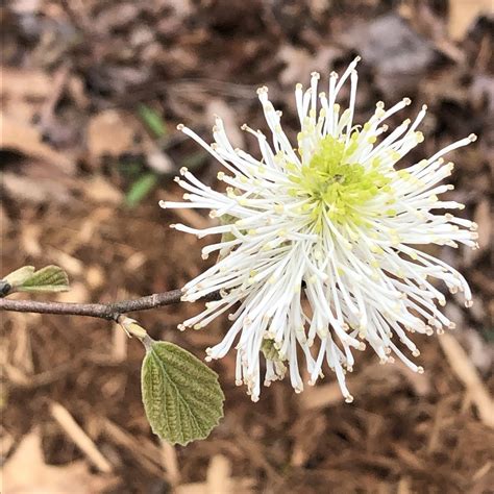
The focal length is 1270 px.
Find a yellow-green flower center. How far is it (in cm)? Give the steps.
Pixel: (338, 181)
Opposite edges: (290, 177), (388, 186)
Span in the image = sqrt((388 - 290)^2 + (186 - 177)^2) = 98 px
True span: about 1.3 cm
Distance from the camera = focal length * true span / span in the image = 1270 * 1.3 / 98 = 16.8 cm
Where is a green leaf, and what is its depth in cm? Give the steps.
Pixel: (179, 394)
Opposite edges: (156, 342), (199, 438)
Span in the image = sqrt((199 - 156)^2 + (438 - 342)^2) = 105 px
True span: about 1.5 cm
Distance from the camera = focal length * true span / span in the image = 1270 * 1.5 / 105 = 18.1 cm
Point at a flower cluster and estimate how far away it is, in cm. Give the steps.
Pixel: (323, 240)
Opposite edges: (254, 399), (357, 58)
Span in the image = sqrt((357 - 254)^2 + (399 - 58)^2) = 356 px
True span: about 4.7 cm
Distance from the camera = focal length * true span / span in the image = 1270 * 4.7 / 356 = 16.8 cm
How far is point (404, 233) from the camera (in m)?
0.166
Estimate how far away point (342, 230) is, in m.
0.167
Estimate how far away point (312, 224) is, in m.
0.169
